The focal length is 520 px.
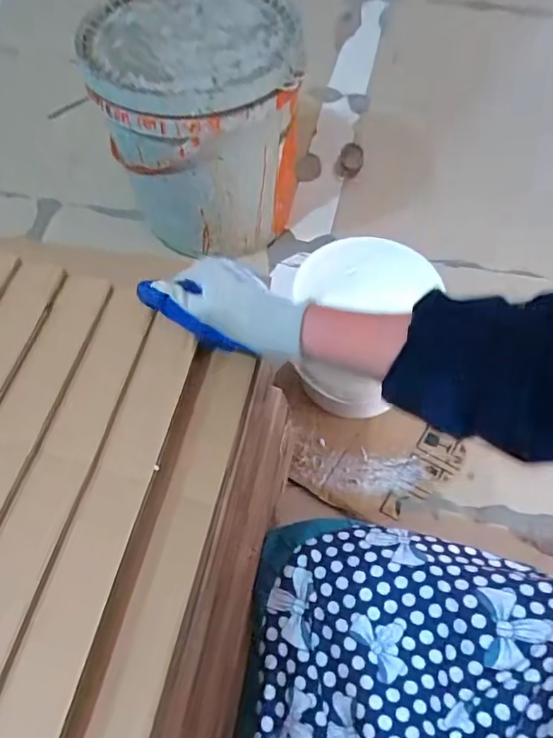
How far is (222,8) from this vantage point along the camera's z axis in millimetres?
827

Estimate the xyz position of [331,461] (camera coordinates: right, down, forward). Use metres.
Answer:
(0.085, 0.143, 0.795)

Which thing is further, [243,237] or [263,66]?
[243,237]

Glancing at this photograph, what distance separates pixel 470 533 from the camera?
74.7cm

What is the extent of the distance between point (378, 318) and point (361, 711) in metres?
0.347

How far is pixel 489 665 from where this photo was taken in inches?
16.41

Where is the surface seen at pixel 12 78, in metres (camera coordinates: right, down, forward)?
(-0.752, -0.827, 1.572)

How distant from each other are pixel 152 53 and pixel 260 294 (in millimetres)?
543

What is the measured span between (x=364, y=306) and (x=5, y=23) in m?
1.391

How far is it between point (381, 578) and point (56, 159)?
117.5cm

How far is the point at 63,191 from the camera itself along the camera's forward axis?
1233 mm

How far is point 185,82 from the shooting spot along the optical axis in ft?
2.404

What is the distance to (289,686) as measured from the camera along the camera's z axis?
46.4 cm

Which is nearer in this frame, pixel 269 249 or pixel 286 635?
pixel 286 635

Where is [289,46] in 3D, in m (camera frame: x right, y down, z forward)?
(0.019, -0.443, 0.749)

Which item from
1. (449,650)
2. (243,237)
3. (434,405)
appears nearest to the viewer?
(434,405)

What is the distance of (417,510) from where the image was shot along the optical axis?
75.2cm

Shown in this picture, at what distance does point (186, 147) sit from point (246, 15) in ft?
0.713

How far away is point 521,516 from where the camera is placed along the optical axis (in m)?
0.760

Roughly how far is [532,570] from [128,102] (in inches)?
30.24

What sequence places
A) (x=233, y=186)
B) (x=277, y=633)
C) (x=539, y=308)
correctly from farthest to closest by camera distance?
(x=233, y=186) > (x=277, y=633) > (x=539, y=308)

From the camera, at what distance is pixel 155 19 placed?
0.833 metres
